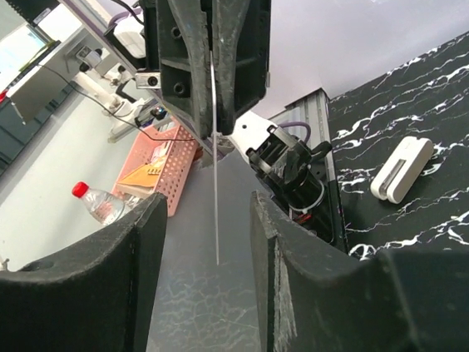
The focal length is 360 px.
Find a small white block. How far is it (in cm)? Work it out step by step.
Position in the image: (400, 170)
Edge pixels: (381, 199), (422, 137)
Span in the image = √((422 - 381)² + (199 - 137)²) = 74 px
Physical span ≈ 10.6 cm
Depth = focal length × physical span / span in the image = 360 × 10.6 / 74 = 51.6 cm
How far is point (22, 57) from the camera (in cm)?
273.1
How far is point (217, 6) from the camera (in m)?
0.162
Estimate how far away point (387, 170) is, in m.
0.504
